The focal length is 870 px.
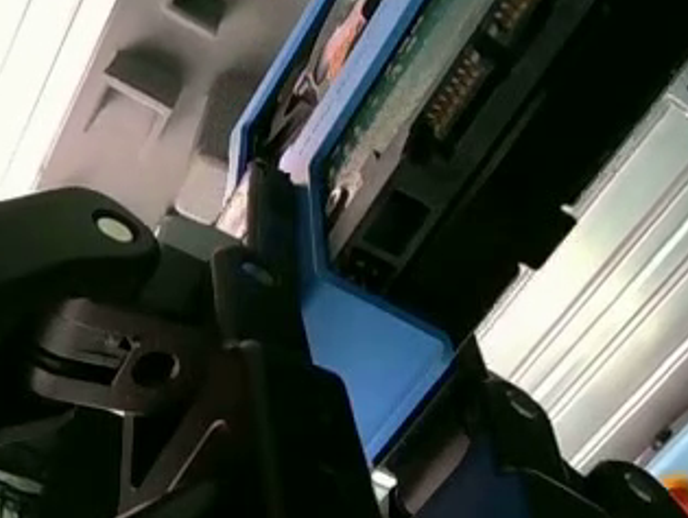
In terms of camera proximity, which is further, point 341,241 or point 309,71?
point 309,71

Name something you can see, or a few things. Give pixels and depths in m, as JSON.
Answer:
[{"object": "blue bracket", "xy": [372, 342], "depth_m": 0.131}]

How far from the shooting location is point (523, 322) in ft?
1.784

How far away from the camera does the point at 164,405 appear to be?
108 mm

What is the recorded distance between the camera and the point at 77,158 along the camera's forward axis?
0.471 metres

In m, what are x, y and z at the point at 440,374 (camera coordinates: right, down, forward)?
(0.015, 0.018, 0.135)

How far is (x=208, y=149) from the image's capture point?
0.467 metres

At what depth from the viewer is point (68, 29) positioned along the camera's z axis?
0.449 meters

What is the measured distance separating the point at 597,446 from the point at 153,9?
15.64 inches

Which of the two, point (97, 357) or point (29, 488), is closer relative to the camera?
point (97, 357)

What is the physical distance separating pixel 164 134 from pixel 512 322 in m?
0.240

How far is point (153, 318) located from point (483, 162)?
0.172 feet

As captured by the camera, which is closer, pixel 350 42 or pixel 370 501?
pixel 370 501

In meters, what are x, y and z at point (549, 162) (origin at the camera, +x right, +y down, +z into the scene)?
(0.029, -0.013, 0.126)

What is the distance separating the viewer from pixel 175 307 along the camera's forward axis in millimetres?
110

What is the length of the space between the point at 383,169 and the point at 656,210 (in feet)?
1.380

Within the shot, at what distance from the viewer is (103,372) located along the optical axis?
10.4 cm

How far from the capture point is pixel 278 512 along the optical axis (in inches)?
3.00
